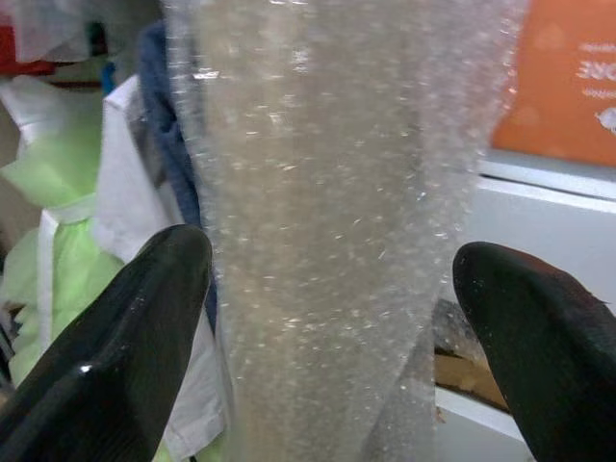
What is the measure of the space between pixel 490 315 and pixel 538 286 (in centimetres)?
1.7

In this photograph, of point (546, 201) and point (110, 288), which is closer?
point (110, 288)

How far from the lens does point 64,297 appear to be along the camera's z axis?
60.1 centimetres

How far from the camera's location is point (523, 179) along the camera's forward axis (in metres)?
0.36

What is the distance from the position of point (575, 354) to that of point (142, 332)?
6.8cm

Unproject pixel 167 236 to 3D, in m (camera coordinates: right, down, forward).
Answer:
(-0.032, 0.001, 0.088)

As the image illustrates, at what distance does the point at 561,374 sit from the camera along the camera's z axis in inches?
2.48

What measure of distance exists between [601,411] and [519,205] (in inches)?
13.17

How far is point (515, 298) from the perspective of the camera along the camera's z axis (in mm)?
76

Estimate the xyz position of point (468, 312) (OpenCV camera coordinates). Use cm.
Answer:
(4.0, 2.0, 9.8)

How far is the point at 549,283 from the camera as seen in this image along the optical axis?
2.81 inches

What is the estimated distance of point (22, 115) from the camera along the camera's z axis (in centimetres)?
52.2

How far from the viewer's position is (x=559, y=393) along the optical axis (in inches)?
2.50

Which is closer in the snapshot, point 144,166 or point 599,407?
point 599,407

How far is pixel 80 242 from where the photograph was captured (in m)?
0.58

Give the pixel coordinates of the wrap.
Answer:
(327, 192)

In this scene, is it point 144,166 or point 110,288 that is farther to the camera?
point 144,166

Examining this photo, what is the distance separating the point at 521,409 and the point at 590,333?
0.95 inches
